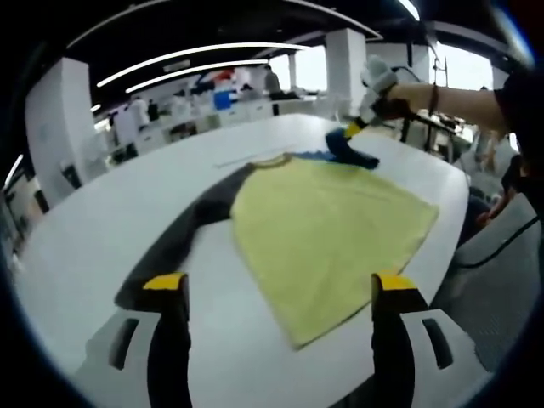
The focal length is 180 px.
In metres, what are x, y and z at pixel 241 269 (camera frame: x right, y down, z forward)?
(-0.050, 0.095, 0.231)

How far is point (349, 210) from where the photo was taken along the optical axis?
31.3cm

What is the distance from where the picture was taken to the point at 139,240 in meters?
0.278

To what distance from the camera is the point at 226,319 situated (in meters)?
0.171

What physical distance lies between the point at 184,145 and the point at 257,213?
70.5 centimetres

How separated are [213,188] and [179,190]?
0.113m

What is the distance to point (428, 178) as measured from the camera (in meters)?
0.388

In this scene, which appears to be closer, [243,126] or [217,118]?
[243,126]

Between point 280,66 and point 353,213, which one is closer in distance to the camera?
point 353,213

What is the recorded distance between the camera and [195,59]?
4.079 meters

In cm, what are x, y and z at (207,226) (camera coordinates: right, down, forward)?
(-12.8, 4.7, 30.8)

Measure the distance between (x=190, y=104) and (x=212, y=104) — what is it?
0.316m

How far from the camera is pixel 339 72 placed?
3.436 meters

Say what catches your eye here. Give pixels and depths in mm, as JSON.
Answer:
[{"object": "bunched blue sleeve", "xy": [350, 153], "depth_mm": 435}]

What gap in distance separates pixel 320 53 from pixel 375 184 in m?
5.507

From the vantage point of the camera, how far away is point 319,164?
469 millimetres

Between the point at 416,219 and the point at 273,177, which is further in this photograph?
the point at 273,177

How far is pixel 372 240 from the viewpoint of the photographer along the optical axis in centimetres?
25.1
